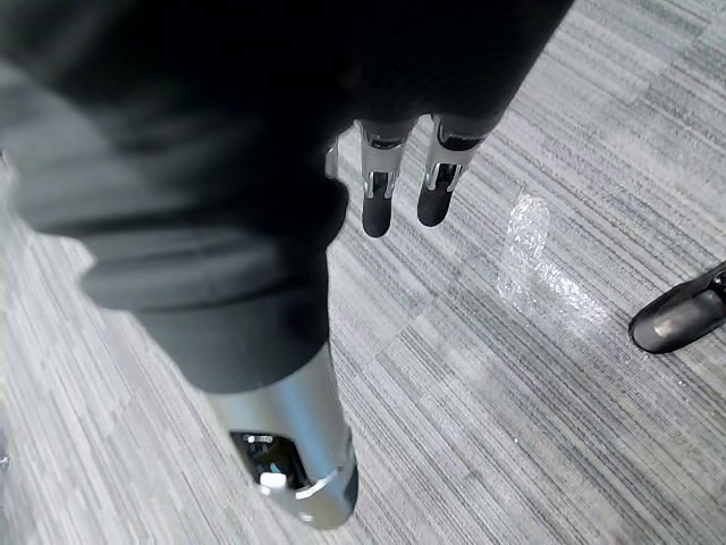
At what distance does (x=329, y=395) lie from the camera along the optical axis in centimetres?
8.2

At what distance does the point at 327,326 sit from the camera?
76mm

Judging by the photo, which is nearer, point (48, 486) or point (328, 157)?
point (328, 157)

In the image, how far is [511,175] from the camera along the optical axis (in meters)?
0.54

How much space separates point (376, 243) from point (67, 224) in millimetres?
590

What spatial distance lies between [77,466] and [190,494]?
76.4 cm

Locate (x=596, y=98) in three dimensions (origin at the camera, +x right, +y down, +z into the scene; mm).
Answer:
(353, -273, 491)

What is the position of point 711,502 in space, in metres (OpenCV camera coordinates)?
(0.450, 0.270, 0.409)

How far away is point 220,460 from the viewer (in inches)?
32.70

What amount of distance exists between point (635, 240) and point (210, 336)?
0.58 metres

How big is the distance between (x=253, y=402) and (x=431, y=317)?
0.53m

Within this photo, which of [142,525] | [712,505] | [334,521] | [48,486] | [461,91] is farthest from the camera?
[48,486]

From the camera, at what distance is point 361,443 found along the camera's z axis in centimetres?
63.5

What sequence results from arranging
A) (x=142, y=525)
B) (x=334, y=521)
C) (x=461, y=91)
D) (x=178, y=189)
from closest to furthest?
(x=178, y=189) → (x=461, y=91) → (x=334, y=521) → (x=142, y=525)

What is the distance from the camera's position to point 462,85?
67 millimetres

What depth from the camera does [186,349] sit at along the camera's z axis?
0.07 meters

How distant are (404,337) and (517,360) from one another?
17.9 cm

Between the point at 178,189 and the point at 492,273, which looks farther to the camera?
the point at 492,273

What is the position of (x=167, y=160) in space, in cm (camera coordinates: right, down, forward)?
(-2.5, -1.7, 4.6)

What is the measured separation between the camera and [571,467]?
478 mm

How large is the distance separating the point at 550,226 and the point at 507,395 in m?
0.26

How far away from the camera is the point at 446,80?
6.3 centimetres

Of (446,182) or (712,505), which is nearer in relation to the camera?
(446,182)
